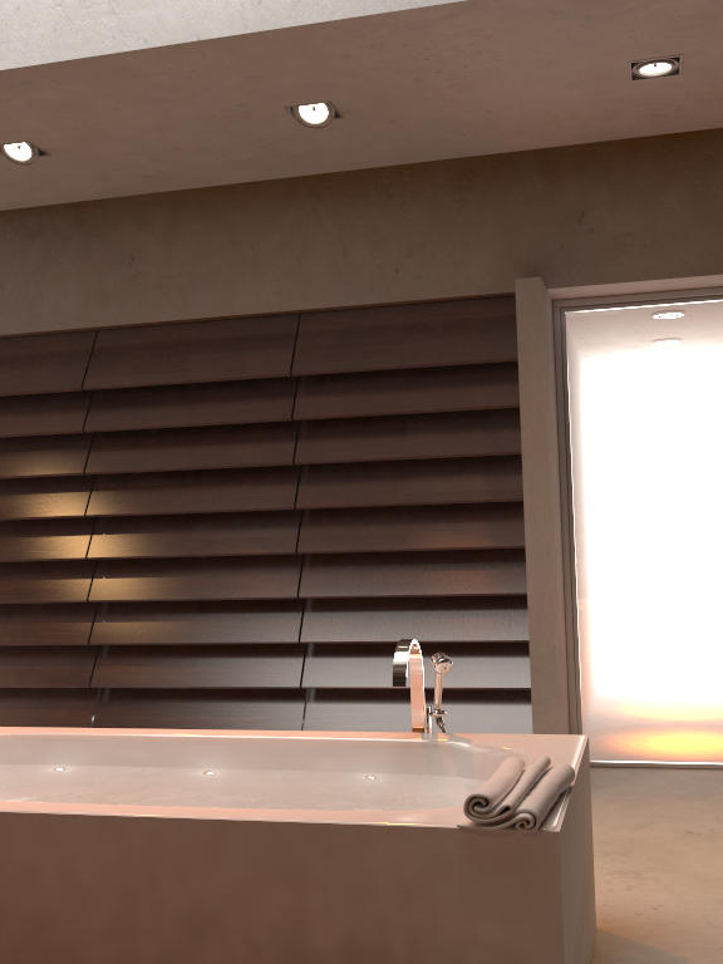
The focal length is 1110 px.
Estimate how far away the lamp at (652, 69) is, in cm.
357.6
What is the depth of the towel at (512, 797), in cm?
223.4
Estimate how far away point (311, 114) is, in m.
3.803
